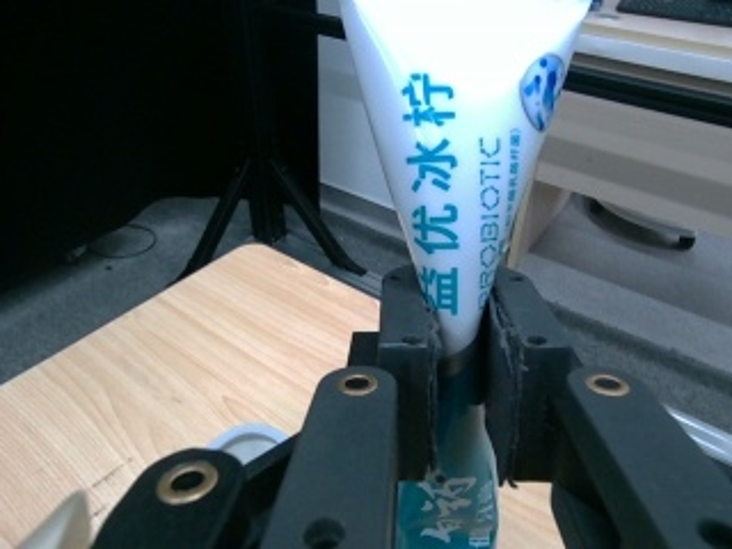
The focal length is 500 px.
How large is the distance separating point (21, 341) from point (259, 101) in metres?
0.873

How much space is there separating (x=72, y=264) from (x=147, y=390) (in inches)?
53.49

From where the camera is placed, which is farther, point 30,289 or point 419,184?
point 30,289

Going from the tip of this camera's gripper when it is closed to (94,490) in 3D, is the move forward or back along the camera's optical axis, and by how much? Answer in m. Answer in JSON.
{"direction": "forward", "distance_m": 0.263}

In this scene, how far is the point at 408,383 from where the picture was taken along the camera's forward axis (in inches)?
3.03

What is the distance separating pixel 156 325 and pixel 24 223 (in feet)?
3.615

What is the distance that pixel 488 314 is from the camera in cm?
9.0

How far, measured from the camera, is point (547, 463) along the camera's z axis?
77mm

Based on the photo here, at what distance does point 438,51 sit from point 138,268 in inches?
65.96

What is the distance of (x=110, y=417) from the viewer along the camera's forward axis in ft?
1.393

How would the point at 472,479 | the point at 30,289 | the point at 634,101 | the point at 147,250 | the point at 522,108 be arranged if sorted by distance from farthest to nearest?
the point at 147,250 > the point at 30,289 > the point at 634,101 > the point at 472,479 > the point at 522,108

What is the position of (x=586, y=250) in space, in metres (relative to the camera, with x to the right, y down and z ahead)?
(0.756, -0.082, 1.637)

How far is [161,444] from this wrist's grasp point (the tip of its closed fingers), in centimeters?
36.5

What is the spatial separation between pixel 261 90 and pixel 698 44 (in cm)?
104.5

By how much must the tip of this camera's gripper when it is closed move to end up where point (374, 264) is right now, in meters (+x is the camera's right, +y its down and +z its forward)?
(0.012, -0.040, 1.514)

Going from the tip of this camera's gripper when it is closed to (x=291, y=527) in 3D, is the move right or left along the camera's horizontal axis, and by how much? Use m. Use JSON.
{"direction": "left", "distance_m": 0.026}

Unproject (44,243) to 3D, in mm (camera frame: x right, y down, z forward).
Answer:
(-870, -84, 1426)

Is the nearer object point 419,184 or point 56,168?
point 419,184

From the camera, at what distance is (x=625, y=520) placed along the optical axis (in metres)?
0.050

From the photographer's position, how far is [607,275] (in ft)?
5.025

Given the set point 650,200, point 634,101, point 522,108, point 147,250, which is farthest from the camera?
point 147,250

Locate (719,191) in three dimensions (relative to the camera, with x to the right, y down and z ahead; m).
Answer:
(0.831, -0.197, 1.093)

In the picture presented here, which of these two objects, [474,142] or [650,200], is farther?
[650,200]

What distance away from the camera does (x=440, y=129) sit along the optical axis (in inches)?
2.92

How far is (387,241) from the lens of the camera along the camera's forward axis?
1.724 metres

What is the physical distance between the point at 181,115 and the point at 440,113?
1.648 metres

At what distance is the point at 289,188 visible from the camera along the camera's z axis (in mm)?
1507
